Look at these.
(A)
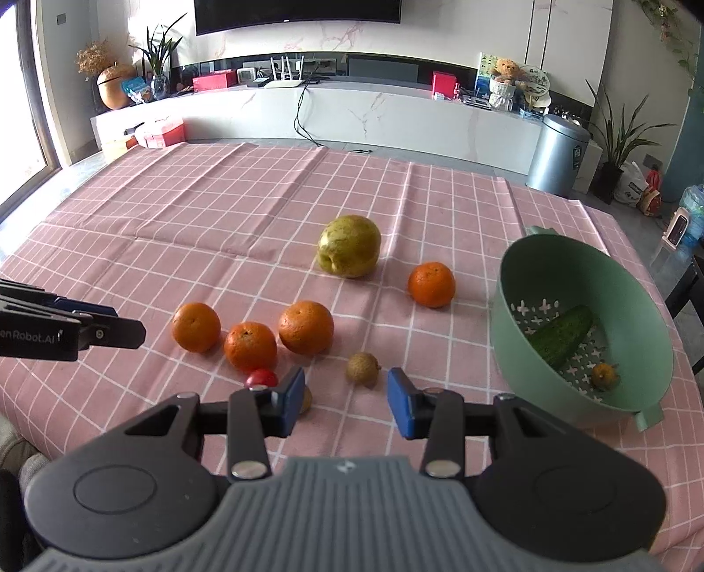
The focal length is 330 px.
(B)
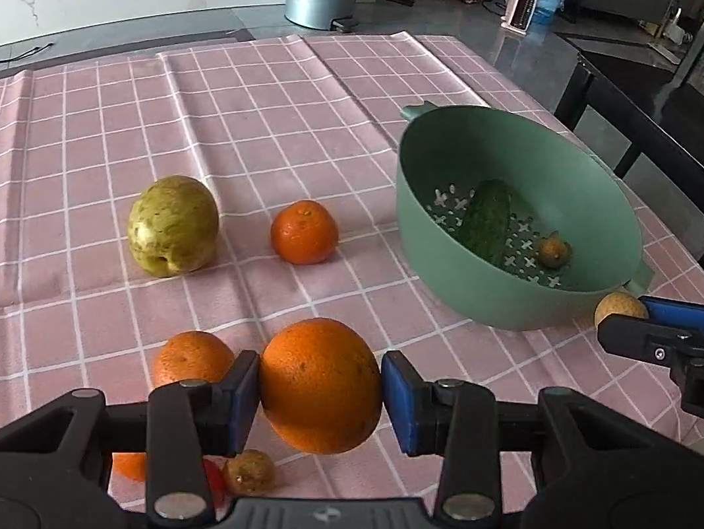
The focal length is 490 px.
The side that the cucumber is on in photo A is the right.
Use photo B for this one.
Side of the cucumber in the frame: right.
